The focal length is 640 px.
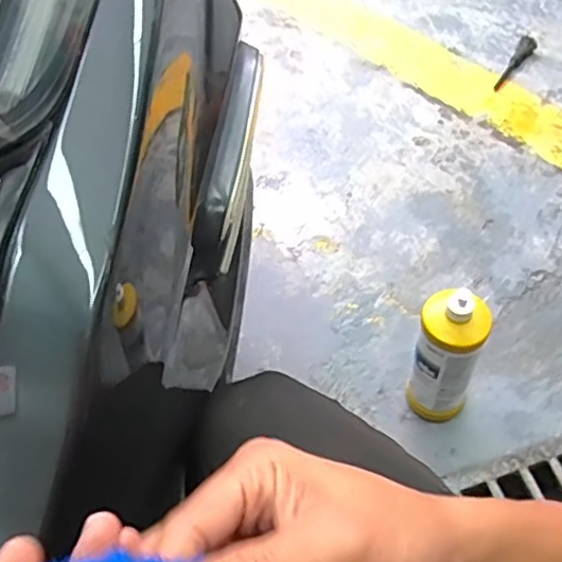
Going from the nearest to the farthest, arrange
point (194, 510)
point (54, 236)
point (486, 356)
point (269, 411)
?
point (194, 510)
point (54, 236)
point (269, 411)
point (486, 356)

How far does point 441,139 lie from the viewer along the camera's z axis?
4.041 ft

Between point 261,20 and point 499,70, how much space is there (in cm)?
56.1

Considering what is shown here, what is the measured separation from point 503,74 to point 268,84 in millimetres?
496

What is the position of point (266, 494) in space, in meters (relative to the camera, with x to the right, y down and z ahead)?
(-0.006, 0.086, 0.256)

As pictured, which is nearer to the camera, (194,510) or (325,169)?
(194,510)

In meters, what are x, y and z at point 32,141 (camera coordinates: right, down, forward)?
(-0.133, -0.075, 0.352)

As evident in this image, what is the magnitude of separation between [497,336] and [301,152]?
1.717 feet

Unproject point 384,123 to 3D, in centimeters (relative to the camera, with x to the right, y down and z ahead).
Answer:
(20.7, -31.4, 126.5)

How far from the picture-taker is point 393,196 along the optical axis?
3.739 ft

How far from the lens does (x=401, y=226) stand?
3.603 feet

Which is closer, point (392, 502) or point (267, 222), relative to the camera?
point (392, 502)

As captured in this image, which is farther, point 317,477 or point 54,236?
point 54,236

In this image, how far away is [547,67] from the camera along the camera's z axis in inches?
53.08

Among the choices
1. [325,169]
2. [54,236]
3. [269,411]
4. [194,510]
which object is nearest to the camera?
[194,510]

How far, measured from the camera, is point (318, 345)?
0.961 metres

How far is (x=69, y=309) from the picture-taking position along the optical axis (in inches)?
14.49

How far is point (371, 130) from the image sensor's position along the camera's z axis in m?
1.255

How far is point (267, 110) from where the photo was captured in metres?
1.283

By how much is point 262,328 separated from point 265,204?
267 mm

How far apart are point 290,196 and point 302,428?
688 mm

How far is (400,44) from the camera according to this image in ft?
4.718

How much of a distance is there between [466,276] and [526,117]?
17.61 inches
